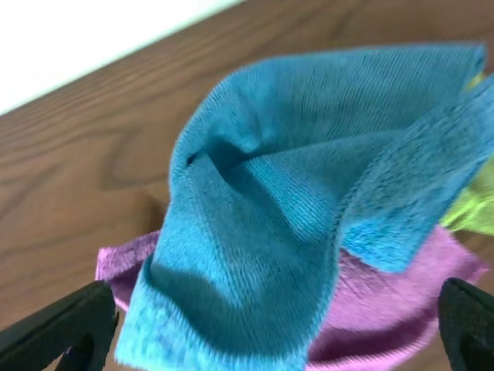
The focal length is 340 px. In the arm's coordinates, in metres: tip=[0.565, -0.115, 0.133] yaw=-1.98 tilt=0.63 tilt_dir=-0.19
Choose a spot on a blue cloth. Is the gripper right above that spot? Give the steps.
Blue cloth: pixel (337, 143)
Spot straight below the gripper: (288, 287)
Offset right in the picture: about 0.023 m
Offset up in the picture: about 0.068 m
Picture right, in the arm's axes = (cos(yaw), sin(yaw)) = (cos(-1.98), sin(-1.98)) = (-0.398, -0.917)
Picture up, in the arm's axes = (-sin(yaw), cos(yaw)) = (0.917, -0.398)
Move = offset right * picture right + offset up * picture up = 0.023 * (-0.398, -0.917) + 0.068 * (0.917, -0.398) = (0.053, -0.048) m
New position = tip + move = (0.565, -0.115) + (0.053, -0.048) = (0.618, -0.163) m
Distance to move = sqrt(0.053^2 + (-0.048)^2) = 0.072 m
Lined up (within 0.02 m)? 0.072 >= 0.02, so no
